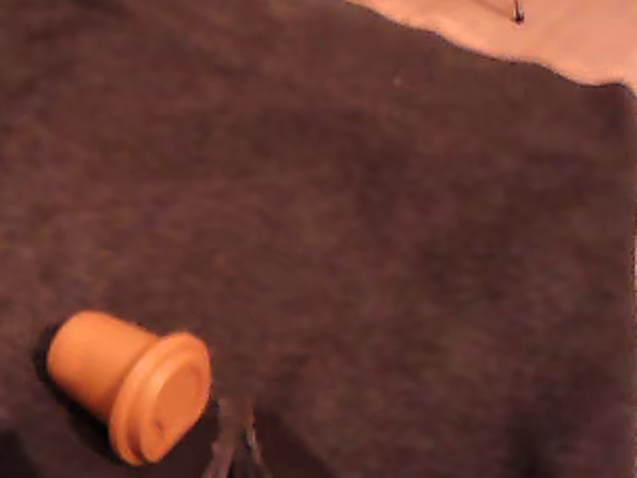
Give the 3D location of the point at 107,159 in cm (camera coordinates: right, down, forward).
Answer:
(-6.1, -2.3, 27.0)

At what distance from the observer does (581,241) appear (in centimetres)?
29.1

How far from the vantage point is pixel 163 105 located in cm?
29.1

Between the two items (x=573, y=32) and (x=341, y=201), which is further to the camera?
(x=573, y=32)

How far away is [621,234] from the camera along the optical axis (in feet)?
0.972

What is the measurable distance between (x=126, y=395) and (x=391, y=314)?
0.290ft

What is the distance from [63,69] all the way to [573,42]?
66.34 inches

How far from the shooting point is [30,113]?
273 millimetres

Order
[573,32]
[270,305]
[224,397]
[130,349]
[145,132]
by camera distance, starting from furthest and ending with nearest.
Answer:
[573,32] > [145,132] > [270,305] > [224,397] > [130,349]

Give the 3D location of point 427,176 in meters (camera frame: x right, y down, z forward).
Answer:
(0.033, -0.020, 0.300)

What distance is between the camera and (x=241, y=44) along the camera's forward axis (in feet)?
1.046

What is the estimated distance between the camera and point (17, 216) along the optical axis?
24.6cm

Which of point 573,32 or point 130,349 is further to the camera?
point 573,32

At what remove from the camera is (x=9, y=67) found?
28.1 centimetres

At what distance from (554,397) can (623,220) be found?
0.077 m

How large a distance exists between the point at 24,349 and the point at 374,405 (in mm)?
87

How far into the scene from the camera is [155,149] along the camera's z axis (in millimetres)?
277

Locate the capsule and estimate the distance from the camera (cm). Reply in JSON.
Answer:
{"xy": [130, 378], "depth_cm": 19.7}
